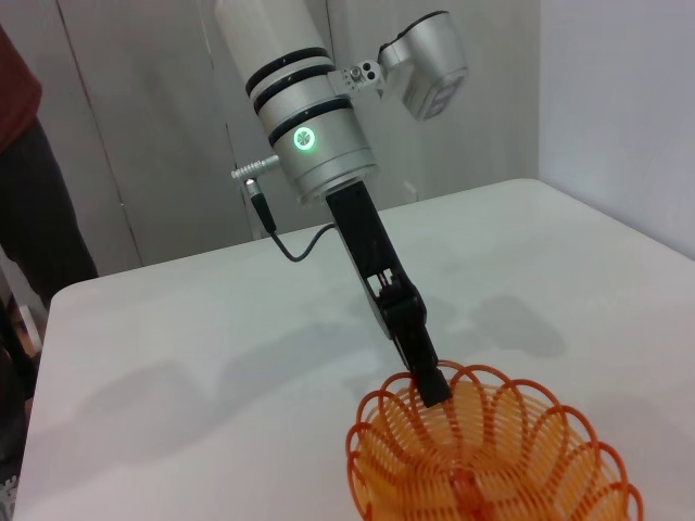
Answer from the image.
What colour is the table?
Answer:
The table is white.
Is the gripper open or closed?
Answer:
The gripper looks closed, though its fingertips are partly hidden from this angle.
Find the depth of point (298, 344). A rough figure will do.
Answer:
approximately 58 centimetres
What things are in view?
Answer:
In view are a robot arm with a black gripper, an orange woven basket with a reddish object in it, a table, and part of a person.
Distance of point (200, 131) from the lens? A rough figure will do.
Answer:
approximately 192 centimetres
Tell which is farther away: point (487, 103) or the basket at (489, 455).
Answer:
point (487, 103)
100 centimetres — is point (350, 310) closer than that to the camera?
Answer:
yes
